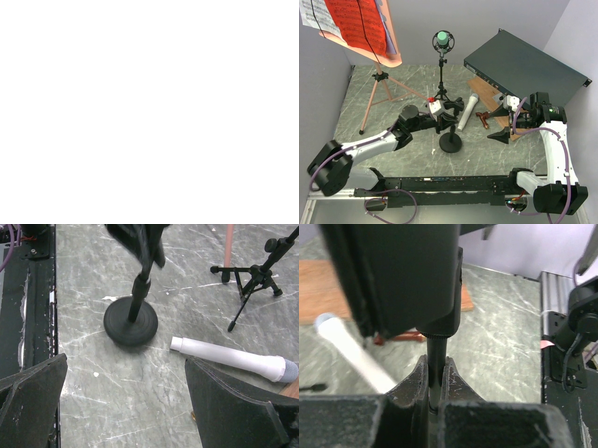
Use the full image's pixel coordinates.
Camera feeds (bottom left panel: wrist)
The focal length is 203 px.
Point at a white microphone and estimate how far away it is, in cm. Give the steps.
Position in the image: (229, 358)
Edge pixels: (171, 342), (298, 374)
Apparent span = sqrt((298 - 171)^2 + (374 - 342)^2) = 131 px
Actual span ≈ 23.1 cm
Depth = focal length * actual span / apparent span = 203 * 23.1 / 131 = 35.8 cm
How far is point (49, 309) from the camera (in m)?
0.45
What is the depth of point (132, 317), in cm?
37.2
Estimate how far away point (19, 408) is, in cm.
8.8
